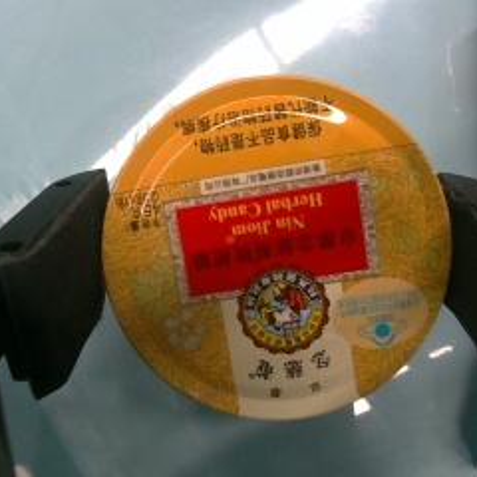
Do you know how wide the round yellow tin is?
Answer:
The round yellow tin: about 5.9 centimetres.
